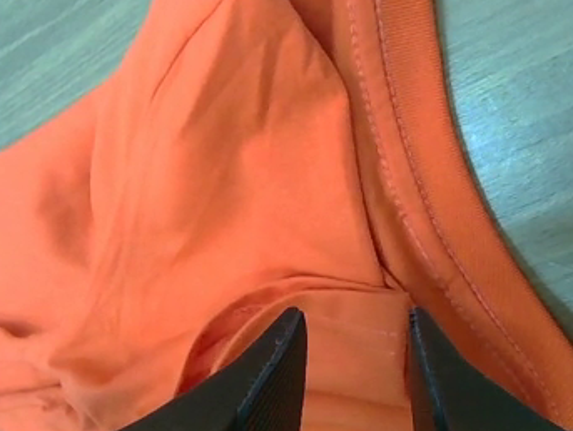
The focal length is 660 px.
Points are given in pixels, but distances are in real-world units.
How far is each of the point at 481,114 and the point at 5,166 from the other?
7.75 inches

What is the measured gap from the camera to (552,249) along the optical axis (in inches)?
7.67

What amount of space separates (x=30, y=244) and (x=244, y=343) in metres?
0.111

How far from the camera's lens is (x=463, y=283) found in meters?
0.208

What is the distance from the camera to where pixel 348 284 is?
216mm

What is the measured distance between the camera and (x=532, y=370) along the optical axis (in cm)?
19.7

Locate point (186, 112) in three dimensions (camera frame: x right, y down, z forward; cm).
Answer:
(-3.2, -3.3, 21.9)

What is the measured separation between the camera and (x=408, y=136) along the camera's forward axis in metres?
0.209

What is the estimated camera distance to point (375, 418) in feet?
0.722

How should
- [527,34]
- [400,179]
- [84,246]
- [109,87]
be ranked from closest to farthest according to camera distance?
1. [527,34]
2. [400,179]
3. [109,87]
4. [84,246]

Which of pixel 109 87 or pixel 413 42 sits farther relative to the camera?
pixel 109 87

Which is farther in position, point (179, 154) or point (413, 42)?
point (179, 154)

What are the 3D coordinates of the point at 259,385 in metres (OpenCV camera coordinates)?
(-0.004, 0.025, 0.099)

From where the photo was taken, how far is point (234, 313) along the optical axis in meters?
0.241

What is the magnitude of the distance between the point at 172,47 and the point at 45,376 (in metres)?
0.193

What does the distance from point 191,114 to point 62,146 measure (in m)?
0.082

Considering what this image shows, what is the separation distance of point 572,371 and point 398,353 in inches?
2.11

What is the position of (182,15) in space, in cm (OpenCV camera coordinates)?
(-3.2, -6.2, 21.3)

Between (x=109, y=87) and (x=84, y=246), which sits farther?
(x=84, y=246)

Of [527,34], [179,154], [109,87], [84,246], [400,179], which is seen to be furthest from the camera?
[84,246]

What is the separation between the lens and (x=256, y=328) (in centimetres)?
23.4

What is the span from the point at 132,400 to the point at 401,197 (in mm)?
145

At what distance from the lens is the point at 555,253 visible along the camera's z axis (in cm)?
19.4
